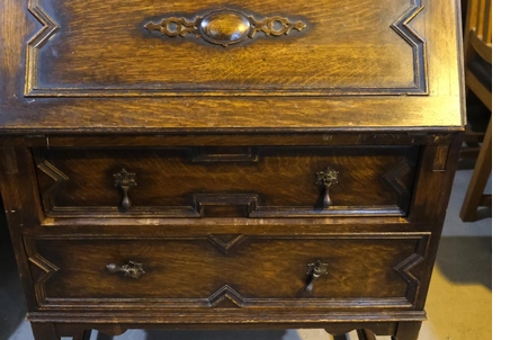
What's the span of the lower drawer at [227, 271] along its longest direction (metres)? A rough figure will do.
0.7

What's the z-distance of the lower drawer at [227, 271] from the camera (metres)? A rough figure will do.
1.5

